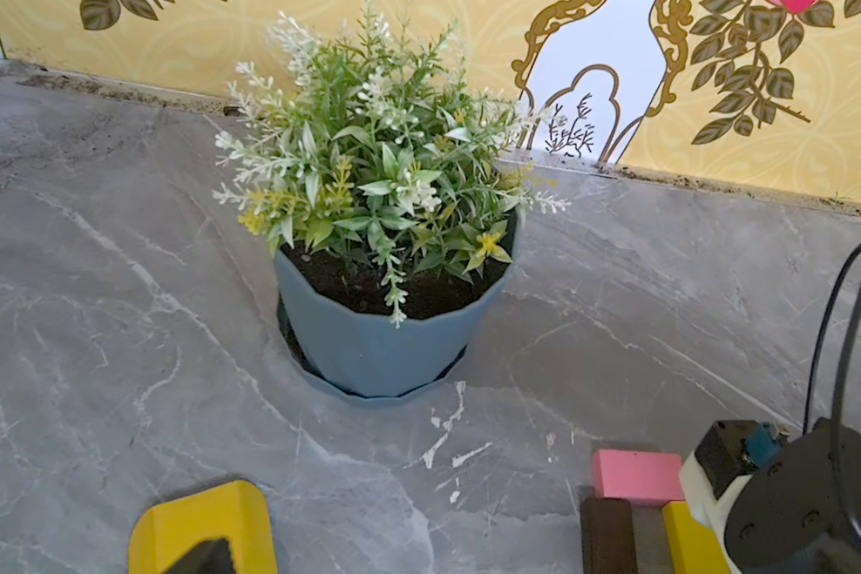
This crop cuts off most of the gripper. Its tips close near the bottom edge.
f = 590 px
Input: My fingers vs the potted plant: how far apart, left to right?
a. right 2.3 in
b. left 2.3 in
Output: b
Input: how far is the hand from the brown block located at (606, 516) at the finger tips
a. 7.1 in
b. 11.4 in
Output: b
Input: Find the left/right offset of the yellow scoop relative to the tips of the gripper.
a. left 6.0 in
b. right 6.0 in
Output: a
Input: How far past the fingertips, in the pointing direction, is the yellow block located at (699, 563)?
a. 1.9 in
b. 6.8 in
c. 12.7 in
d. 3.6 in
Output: b
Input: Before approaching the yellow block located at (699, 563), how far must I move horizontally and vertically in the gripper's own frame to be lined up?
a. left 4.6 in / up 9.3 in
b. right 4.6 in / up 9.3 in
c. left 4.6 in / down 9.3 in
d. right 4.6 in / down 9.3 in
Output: d
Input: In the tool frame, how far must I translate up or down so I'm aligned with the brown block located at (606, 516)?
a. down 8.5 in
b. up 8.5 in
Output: a
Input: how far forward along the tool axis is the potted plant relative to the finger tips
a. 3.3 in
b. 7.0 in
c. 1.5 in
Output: b
